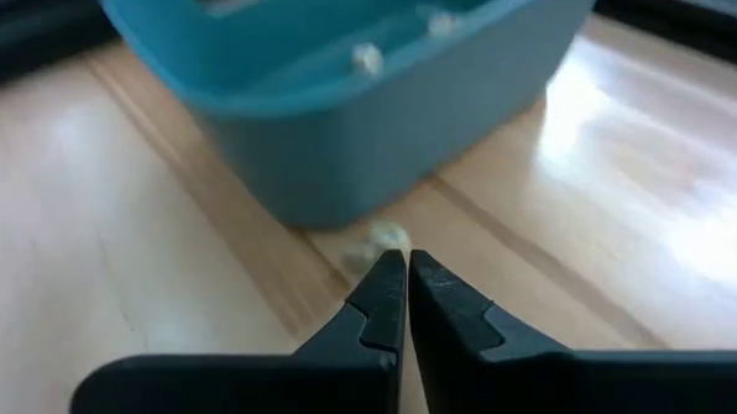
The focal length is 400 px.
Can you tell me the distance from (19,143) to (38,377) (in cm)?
11.7

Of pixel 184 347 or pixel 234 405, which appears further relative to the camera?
pixel 184 347

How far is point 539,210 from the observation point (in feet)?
0.442

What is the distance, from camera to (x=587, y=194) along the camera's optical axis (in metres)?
0.137

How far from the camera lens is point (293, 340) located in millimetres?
114

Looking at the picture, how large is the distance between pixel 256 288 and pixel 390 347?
7.4 cm

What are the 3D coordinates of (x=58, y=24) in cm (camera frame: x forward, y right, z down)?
(20.6, -15.9, -9.4)

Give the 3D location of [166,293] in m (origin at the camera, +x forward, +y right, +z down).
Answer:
(0.126, -0.063, 0.027)

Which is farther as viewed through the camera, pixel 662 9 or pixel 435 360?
pixel 662 9

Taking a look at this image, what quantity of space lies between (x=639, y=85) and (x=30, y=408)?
0.787ft

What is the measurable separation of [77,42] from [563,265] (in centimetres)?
25.4

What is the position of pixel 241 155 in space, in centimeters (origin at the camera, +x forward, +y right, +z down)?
(10.7, -3.3, -1.4)

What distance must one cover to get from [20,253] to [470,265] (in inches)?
6.01

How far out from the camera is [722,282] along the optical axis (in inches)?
4.50

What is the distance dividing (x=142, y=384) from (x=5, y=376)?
0.391 ft

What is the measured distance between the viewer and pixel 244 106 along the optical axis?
89mm

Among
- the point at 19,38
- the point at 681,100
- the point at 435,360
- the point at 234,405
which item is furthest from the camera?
the point at 19,38

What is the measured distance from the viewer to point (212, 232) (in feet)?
0.456

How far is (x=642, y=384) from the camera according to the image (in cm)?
3.5

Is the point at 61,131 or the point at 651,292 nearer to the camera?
the point at 651,292

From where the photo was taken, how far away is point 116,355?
115 mm

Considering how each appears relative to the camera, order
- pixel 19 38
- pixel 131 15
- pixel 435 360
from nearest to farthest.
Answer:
pixel 435 360, pixel 131 15, pixel 19 38

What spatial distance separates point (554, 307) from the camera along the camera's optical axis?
0.114 metres
